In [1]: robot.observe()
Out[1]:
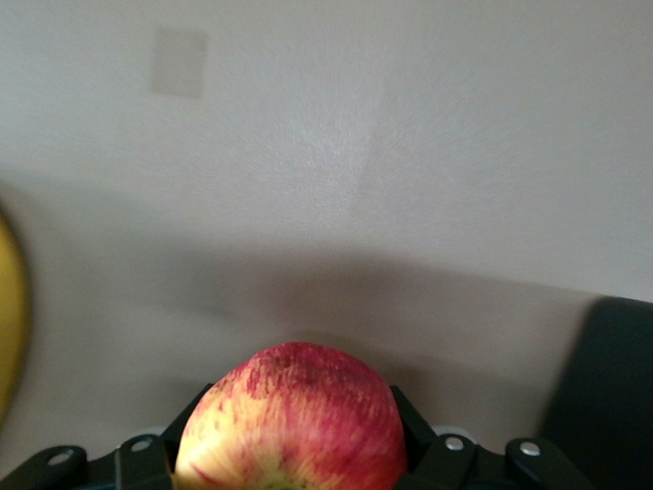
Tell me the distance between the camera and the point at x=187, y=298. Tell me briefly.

Somewhere near 18.6 centimetres.

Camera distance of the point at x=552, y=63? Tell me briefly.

17.7 centimetres.

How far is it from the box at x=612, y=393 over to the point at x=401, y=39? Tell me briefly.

Close to 19.2 centimetres.

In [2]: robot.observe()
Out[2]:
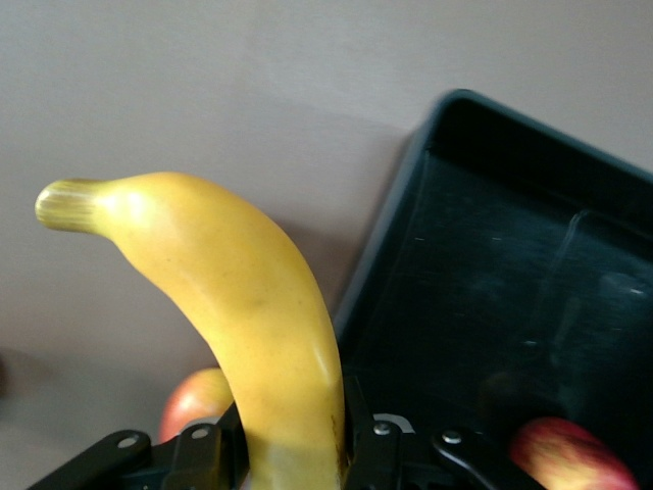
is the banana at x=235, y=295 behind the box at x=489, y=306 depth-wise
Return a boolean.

false

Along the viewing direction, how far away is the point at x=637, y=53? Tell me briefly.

The depth is 25.9 centimetres.

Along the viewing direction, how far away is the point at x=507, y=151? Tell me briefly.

Around 22.4 centimetres.

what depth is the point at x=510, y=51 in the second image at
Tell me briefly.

Around 25.8 centimetres.

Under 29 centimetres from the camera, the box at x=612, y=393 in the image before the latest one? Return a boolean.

true

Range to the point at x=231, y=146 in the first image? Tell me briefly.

18.1 centimetres from the camera.

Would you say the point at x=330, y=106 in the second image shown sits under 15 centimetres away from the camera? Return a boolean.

false

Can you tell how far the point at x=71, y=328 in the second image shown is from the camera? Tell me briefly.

Roughly 29.6 centimetres.

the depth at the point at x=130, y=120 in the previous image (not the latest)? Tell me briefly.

About 18.0 centimetres from the camera.

